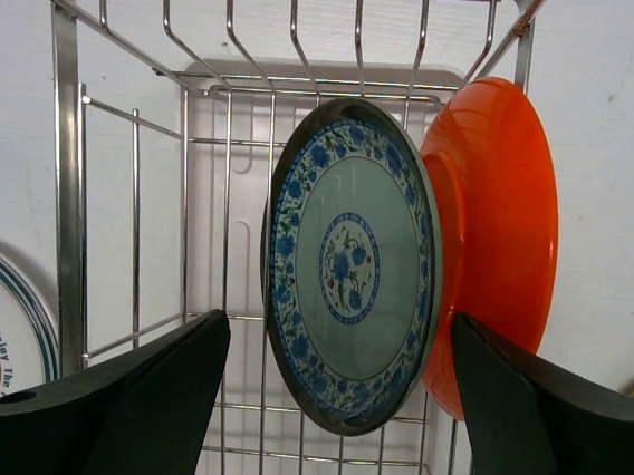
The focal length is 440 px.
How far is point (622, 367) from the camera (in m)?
0.313
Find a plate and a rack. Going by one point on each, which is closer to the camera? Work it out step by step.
Plate: at (355, 236), depth: about 20.0 cm
Rack: at (259, 91), depth: about 28.5 cm
Comparison: 20.0 < 28.5
Closer: plate
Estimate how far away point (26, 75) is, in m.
0.301
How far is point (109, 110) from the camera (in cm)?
17.9
